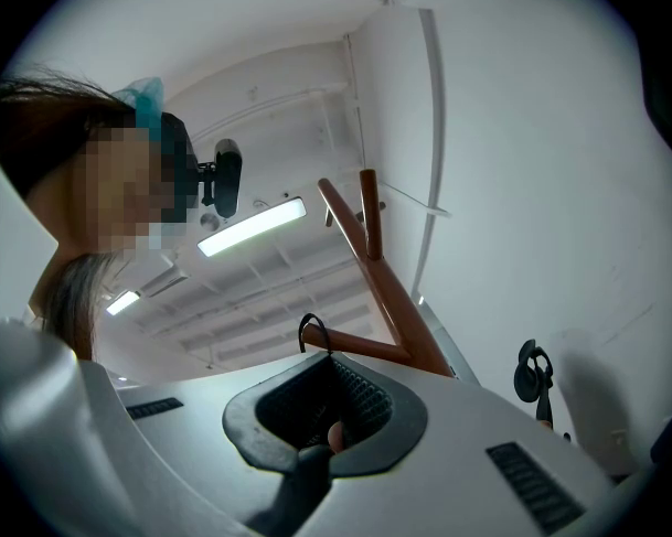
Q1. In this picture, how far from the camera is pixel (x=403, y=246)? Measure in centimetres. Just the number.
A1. 155.7

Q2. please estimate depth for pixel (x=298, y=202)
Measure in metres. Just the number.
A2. 1.398

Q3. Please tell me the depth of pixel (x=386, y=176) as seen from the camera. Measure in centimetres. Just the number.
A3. 131.3

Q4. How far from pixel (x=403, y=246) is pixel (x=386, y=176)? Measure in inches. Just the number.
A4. 26.4

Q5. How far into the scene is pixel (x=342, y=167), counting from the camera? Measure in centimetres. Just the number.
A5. 165.8

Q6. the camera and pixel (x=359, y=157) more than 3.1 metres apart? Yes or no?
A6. no

